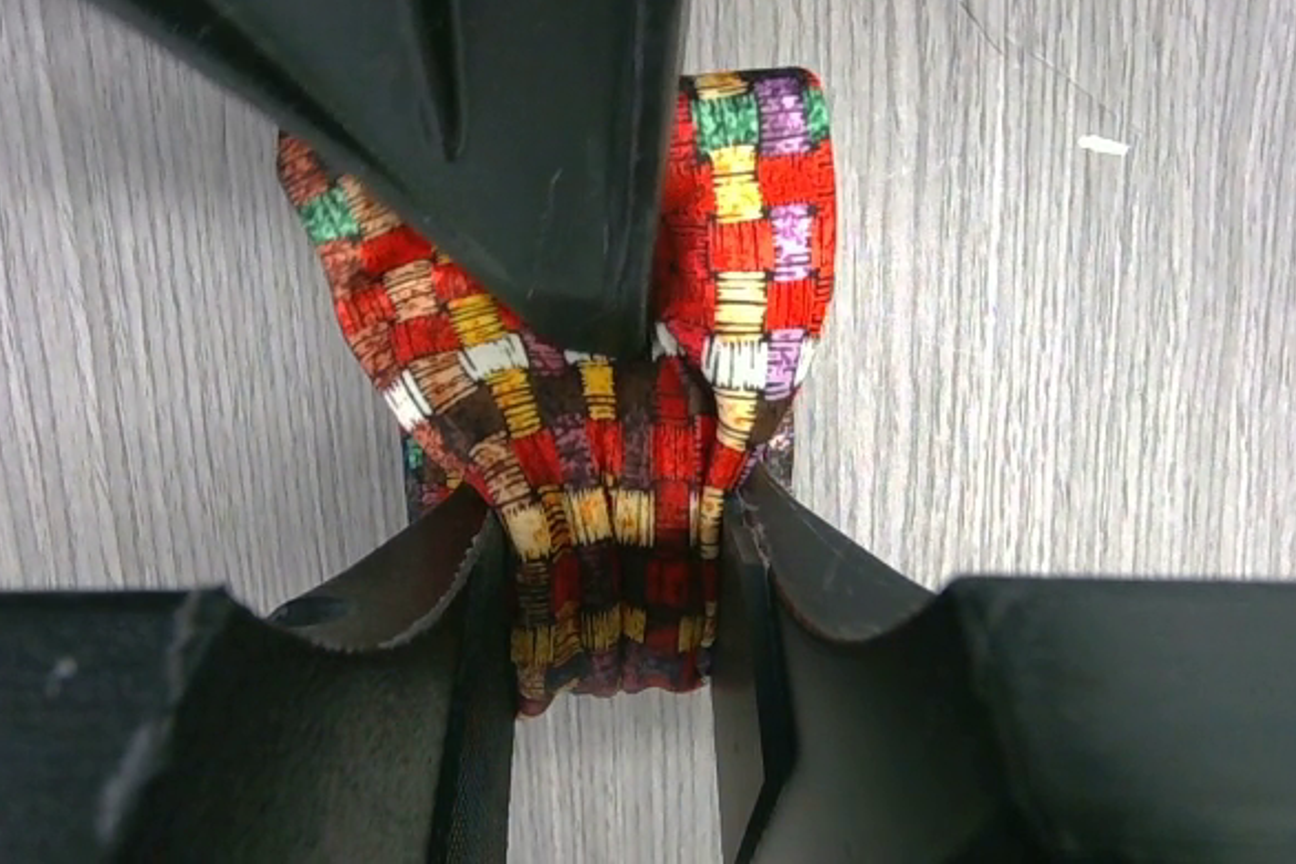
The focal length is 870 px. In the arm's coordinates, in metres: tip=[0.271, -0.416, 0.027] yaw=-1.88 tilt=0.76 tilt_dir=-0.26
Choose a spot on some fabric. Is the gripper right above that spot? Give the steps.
Fabric: pixel (607, 460)
Spot straight below the gripper: (626, 444)
Offset right in the picture: about 0.001 m
Offset up in the picture: about 0.008 m
Picture right, in the arm's axes = (cos(yaw), sin(yaw)) = (cos(-1.88), sin(-1.88)) = (-0.304, -0.953)
Picture up, in the arm's axes = (-sin(yaw), cos(yaw)) = (0.953, -0.304)
Move = offset right * picture right + offset up * picture up = 0.001 * (-0.304, -0.953) + 0.008 * (0.953, -0.304) = (0.007, -0.003) m
Target = tip + move = (0.271, -0.416) + (0.007, -0.003) = (0.278, -0.419) m
Distance to move = sqrt(0.007^2 + (-0.003)^2) = 0.008 m
Lined up (within 0.02 m)? 0.008 < 0.02, so yes
